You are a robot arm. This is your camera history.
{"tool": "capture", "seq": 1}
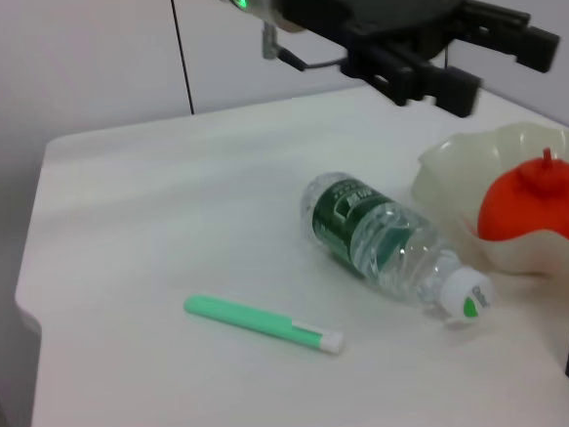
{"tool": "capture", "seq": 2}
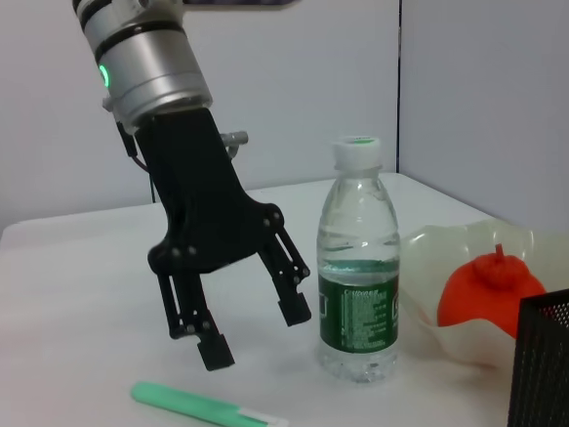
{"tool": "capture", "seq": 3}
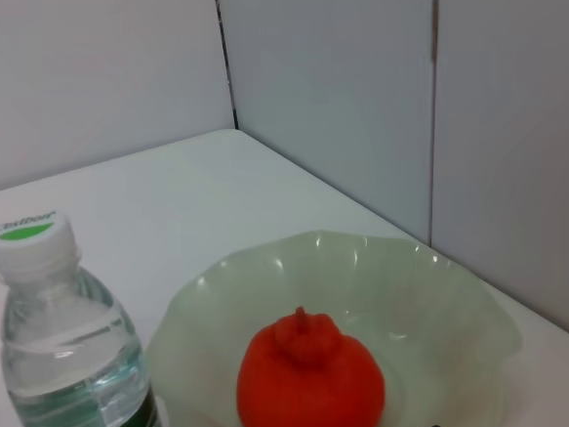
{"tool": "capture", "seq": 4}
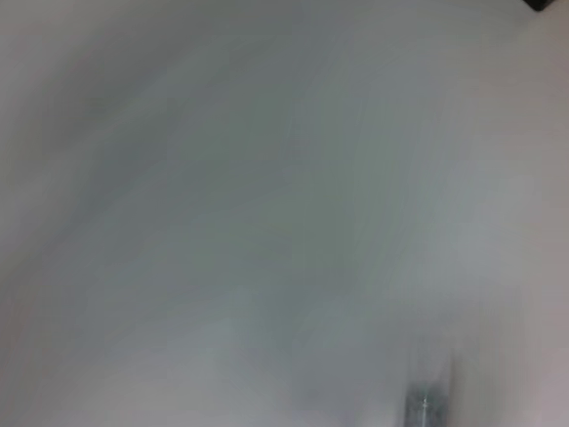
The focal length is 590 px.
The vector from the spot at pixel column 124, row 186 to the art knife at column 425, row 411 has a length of 145 mm.
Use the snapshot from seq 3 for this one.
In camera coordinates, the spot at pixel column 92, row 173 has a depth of 727 mm.
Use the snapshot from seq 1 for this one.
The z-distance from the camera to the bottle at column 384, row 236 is 409 mm.
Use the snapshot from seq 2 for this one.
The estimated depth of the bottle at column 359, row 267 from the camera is 405 mm.
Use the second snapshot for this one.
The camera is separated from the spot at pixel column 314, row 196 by 869 mm.
